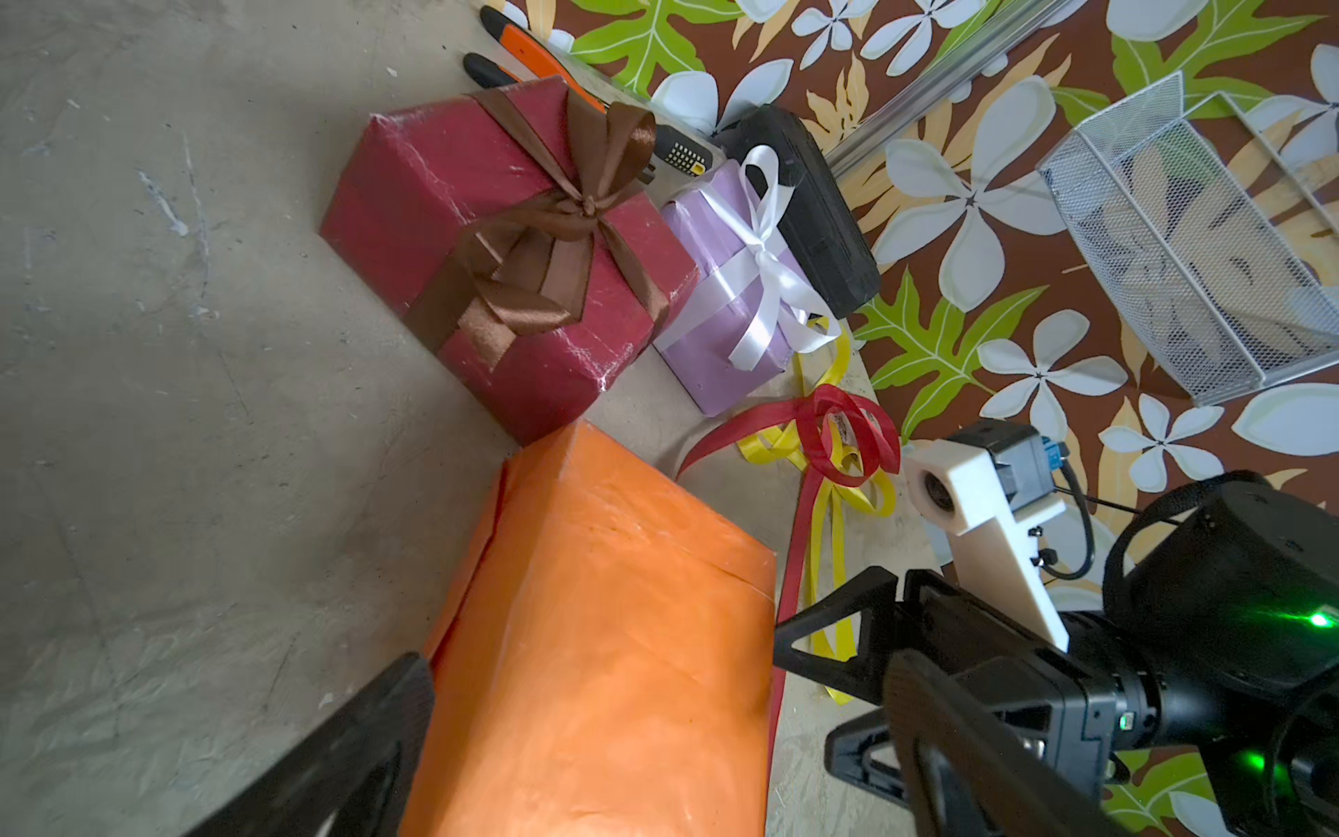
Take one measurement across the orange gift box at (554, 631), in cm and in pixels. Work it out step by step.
Real size ≈ 14.4 cm
Endpoints: (437, 627), (772, 639)
Apparent size = √((772 - 437)² + (639 - 627)²) = 335 px
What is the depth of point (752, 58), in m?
0.523
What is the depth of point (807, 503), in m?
0.434
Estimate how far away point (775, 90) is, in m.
0.576
